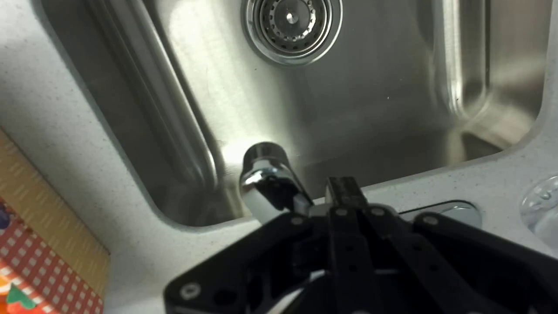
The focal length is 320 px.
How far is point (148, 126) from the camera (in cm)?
39.1
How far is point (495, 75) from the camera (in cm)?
36.3
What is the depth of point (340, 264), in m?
0.09
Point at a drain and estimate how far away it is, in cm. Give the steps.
Pixel: (289, 24)
Edge pixels: (248, 32), (338, 32)
Span in pixels = 338 - 248 = 90 px
Actual span ≈ 11.2 cm
Depth = focal length * actual span / span in pixels = 320 * 11.2 / 90 = 39.8 cm
